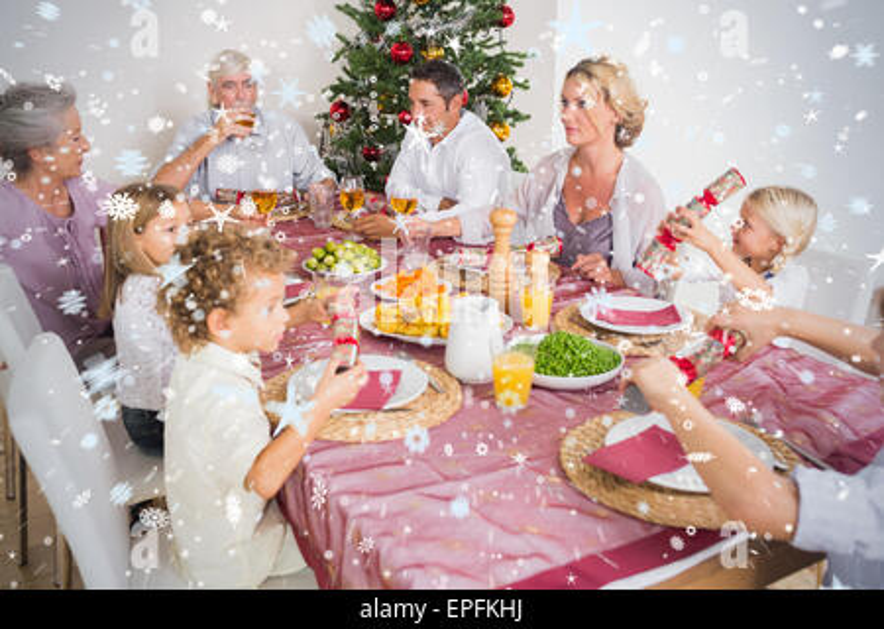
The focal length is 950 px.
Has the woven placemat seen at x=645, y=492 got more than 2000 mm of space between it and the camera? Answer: Nope
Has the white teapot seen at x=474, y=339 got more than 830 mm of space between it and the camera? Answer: Yep
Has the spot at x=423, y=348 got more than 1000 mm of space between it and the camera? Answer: Yep
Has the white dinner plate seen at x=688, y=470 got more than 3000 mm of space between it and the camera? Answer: Nope
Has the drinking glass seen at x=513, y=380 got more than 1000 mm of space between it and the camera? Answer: Yep
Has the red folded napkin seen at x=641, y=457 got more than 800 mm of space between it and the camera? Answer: Yep
